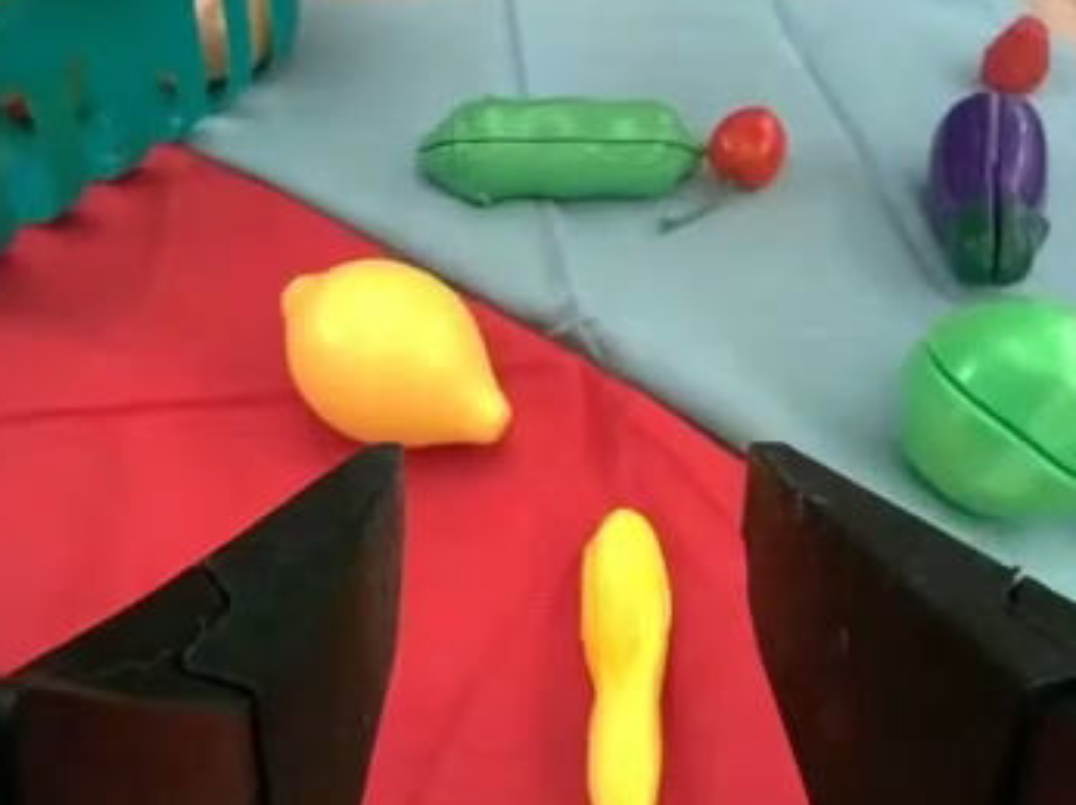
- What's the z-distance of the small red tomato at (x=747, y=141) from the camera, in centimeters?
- 31.6 centimeters
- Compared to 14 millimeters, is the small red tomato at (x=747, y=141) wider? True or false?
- True
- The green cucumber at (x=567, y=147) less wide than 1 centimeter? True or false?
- False
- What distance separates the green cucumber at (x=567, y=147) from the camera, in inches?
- 12.1 inches
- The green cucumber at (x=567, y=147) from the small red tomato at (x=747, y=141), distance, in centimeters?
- 5.8 centimeters
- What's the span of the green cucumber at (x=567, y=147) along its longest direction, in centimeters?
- 8.8 centimeters
